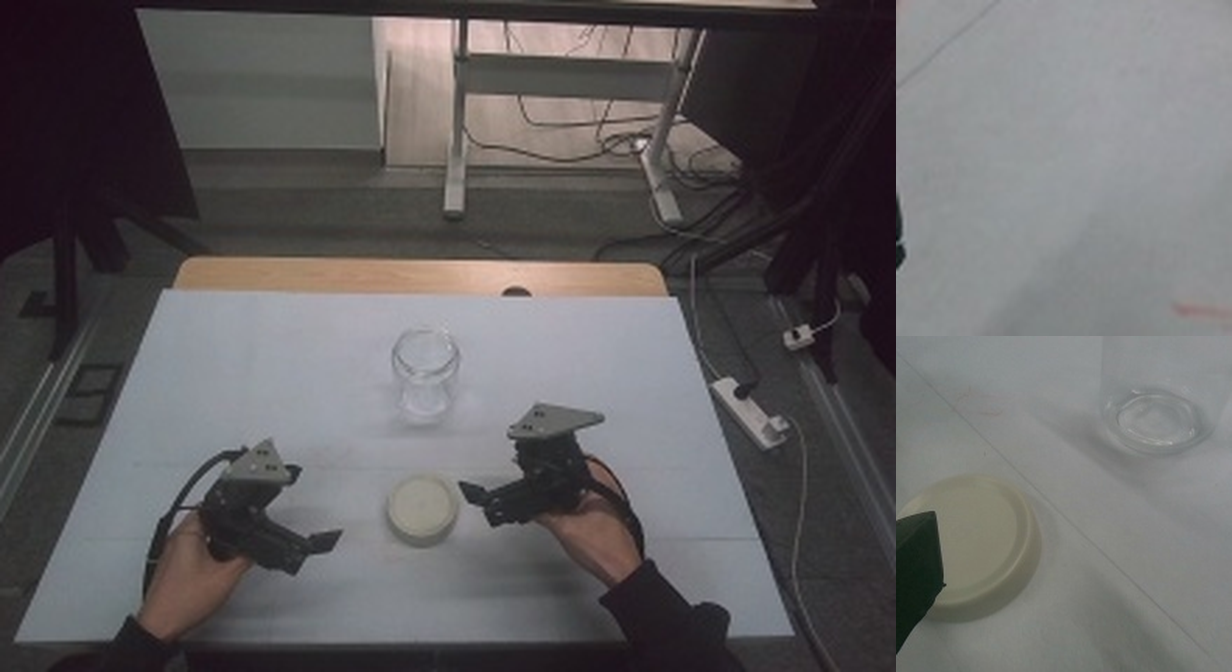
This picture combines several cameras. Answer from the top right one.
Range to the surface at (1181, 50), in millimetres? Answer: 164 millimetres or so.
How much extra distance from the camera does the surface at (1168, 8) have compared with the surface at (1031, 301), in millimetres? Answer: The gap is 28 millimetres.
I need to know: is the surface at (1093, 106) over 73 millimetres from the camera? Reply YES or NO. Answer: YES
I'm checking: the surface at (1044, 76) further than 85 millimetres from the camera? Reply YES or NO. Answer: YES
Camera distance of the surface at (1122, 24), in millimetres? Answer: 167 millimetres from the camera.
